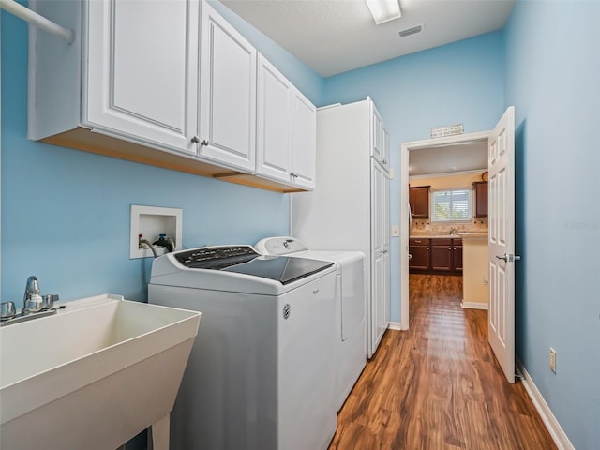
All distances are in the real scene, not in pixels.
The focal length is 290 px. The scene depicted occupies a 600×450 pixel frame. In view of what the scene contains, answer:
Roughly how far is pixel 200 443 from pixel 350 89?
338 centimetres

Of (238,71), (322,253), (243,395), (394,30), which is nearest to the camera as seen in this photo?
(243,395)

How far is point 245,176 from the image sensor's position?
5.57 ft

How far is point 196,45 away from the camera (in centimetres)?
120

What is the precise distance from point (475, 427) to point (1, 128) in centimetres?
247

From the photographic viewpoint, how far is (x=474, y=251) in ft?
12.6

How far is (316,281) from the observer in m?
1.36

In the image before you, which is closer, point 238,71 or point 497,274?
point 238,71

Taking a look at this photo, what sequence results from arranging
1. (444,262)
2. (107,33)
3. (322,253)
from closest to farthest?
(107,33), (322,253), (444,262)

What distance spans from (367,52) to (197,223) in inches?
98.8

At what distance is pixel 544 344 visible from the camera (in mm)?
1731

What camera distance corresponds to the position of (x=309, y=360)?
4.14 ft

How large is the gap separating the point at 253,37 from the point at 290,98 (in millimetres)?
761

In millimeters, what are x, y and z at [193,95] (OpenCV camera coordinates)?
(-442, -539, 1195)

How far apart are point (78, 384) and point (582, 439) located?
74.6 inches

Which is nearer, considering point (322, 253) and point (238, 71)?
point (238, 71)

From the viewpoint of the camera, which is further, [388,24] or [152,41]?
[388,24]

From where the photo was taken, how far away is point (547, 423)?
158 centimetres

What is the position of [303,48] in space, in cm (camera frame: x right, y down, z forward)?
(3, -172, 279)

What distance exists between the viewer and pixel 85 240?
3.68ft

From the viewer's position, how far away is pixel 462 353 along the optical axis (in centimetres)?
248

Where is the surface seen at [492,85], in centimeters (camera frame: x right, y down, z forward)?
(183, -132, 273)

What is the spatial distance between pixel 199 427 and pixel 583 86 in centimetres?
223
